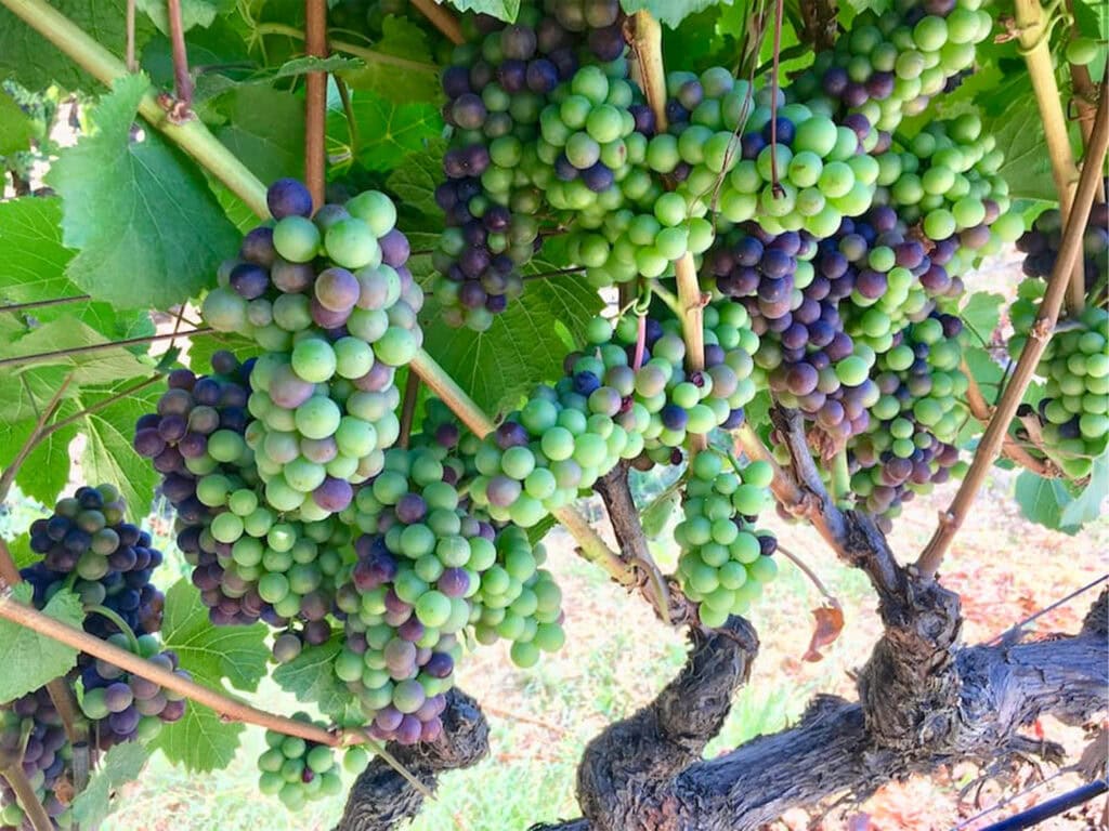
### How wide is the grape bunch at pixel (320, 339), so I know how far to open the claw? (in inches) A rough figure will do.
about 3 inches

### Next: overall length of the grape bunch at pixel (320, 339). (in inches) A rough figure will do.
about 5 inches

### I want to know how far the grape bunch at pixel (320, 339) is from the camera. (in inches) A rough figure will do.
about 22 inches

